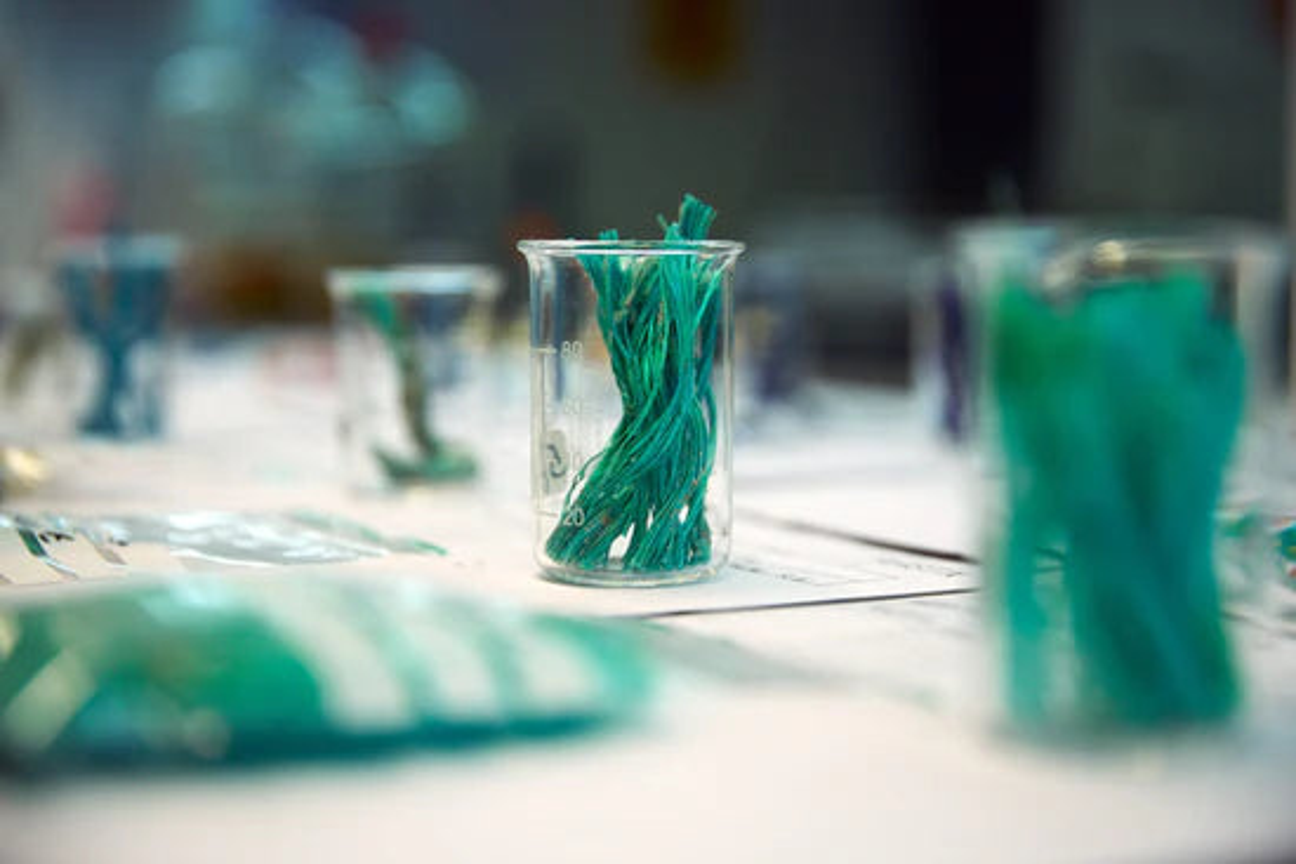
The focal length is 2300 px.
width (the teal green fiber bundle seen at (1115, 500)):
38mm
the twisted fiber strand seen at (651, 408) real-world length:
88mm
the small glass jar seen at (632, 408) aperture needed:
47mm
